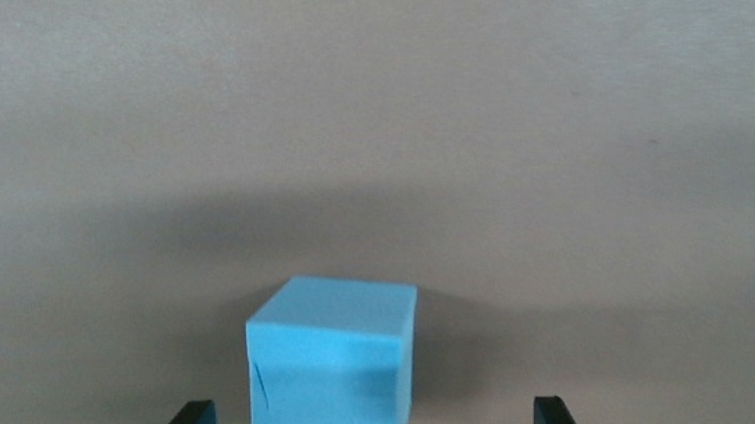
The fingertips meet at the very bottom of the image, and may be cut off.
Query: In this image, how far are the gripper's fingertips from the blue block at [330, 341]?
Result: 3.4 centimeters
